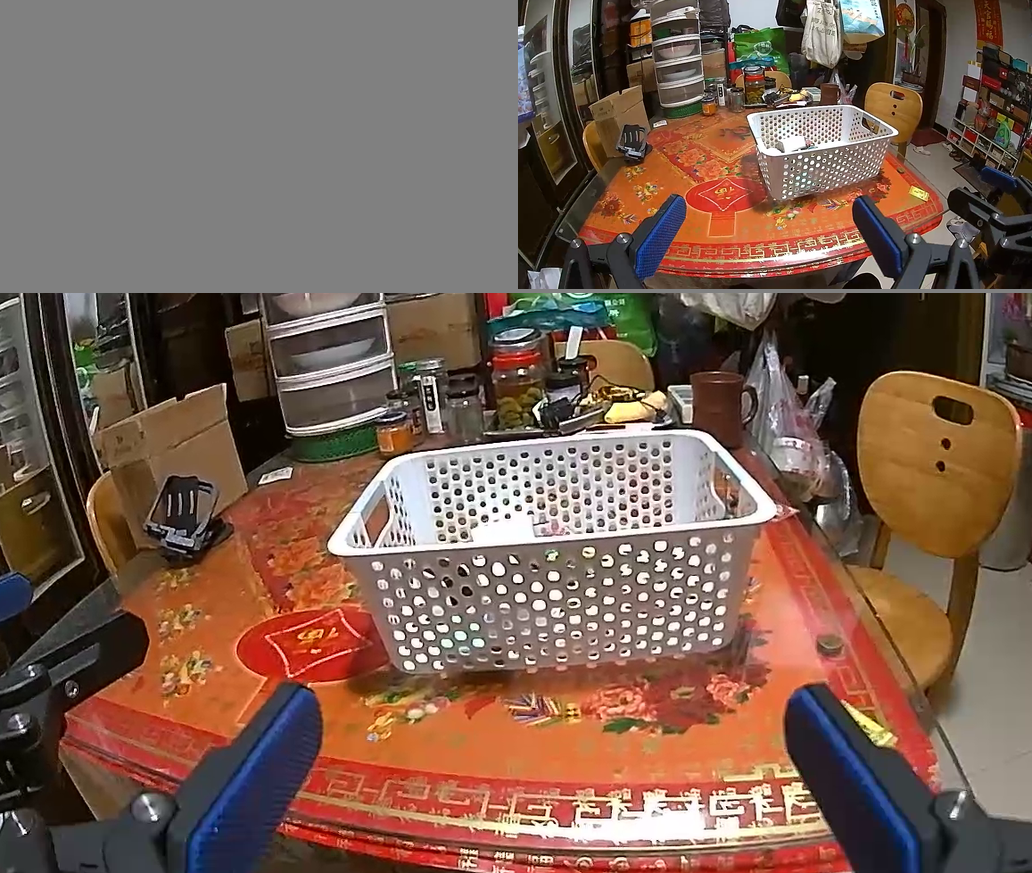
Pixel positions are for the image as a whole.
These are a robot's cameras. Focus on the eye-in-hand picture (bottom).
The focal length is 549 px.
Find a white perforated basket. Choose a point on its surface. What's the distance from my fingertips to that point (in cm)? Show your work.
Where the fingertips would meet: at (557, 678), depth ≈ 12.9 cm
White perforated basket: at (561, 557), depth ≈ 34.7 cm
Ahead = object depth - fingertip depth = 34.7 - 12.9 = 21.8 cm
Right of the fingertips ≈ 0.4 cm
Down from the fingertips ≈ -1.7 cm
Total distance = sqrt(ahead^2 + right^2 + down^2) = sqrt(21.8^2 + 0.4^2 + (-1.7)^2) = 21.9 cm
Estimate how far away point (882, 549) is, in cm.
112.4
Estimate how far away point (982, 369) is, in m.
1.674
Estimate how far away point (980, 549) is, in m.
0.815
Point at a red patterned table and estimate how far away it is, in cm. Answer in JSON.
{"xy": [561, 772], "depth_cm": 32.6}
